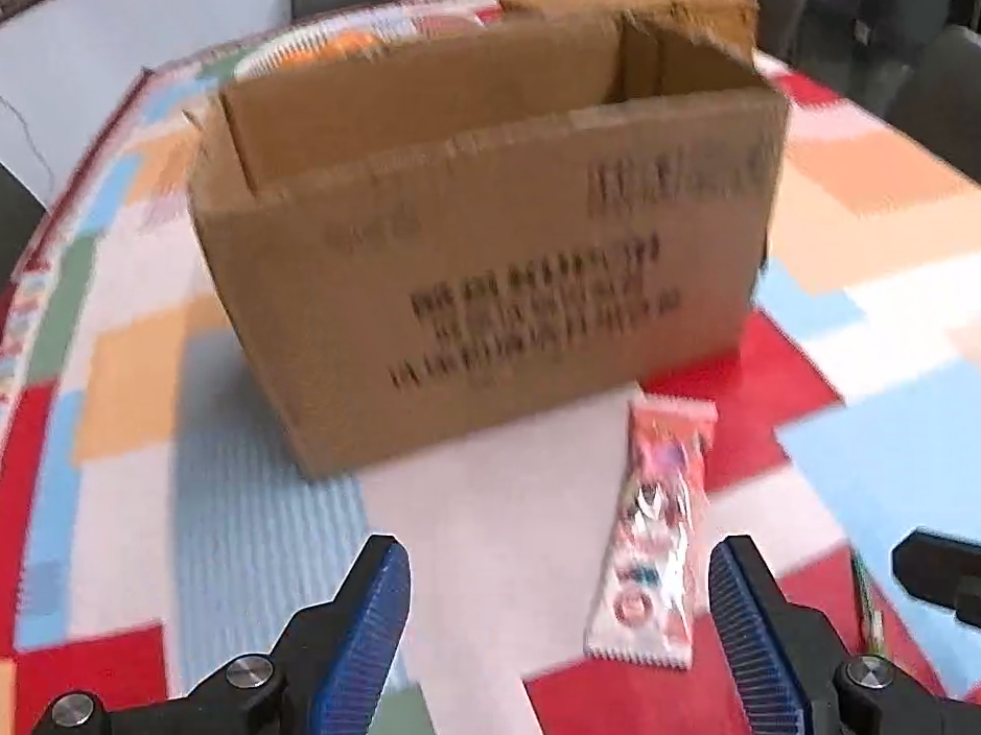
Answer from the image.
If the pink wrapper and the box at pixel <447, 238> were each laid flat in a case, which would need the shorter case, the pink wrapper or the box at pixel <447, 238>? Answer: the pink wrapper
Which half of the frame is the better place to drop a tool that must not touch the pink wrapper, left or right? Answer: left
